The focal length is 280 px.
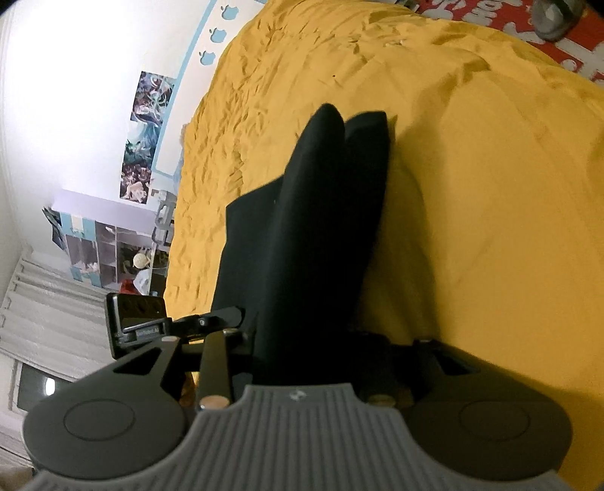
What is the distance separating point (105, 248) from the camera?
2371 millimetres

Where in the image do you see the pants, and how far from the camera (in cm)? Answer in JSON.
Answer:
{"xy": [317, 226], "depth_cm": 9.6}

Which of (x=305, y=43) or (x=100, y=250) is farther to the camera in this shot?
(x=100, y=250)

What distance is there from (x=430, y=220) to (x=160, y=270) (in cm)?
264.4

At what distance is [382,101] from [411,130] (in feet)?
0.153

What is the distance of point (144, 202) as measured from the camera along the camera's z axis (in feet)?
7.343

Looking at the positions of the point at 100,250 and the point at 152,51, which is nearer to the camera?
the point at 152,51

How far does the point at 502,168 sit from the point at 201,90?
192.2 centimetres

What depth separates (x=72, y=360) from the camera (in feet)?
7.051

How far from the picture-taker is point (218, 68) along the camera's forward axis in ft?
3.936

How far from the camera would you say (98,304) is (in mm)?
2635

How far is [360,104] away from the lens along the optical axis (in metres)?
0.186

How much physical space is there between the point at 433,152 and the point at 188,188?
4.839 ft

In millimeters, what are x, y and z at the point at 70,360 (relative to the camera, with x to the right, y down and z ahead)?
(-2486, 1135, 2138)

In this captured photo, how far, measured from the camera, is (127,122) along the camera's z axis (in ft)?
5.357

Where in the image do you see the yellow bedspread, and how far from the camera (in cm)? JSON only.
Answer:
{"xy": [472, 189], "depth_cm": 9.7}

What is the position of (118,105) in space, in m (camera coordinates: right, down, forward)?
(-1.308, -1.076, 1.507)

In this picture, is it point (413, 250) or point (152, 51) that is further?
point (152, 51)

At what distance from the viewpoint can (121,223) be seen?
211.8cm
